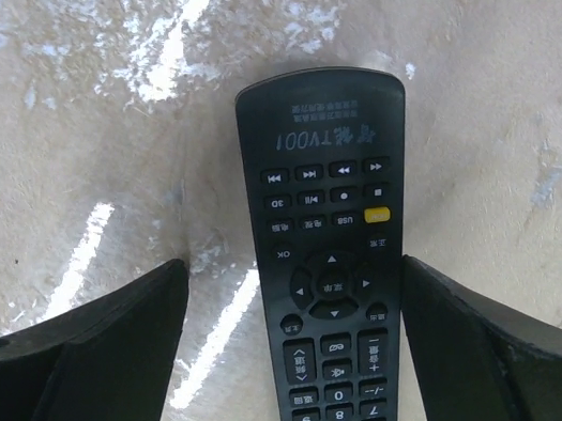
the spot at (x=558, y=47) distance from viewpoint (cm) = 14.0
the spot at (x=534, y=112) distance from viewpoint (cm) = 14.7
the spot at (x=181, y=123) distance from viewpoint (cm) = 13.6
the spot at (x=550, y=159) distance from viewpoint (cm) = 15.4
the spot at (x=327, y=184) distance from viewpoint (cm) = 12.3
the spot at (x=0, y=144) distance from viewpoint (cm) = 13.2
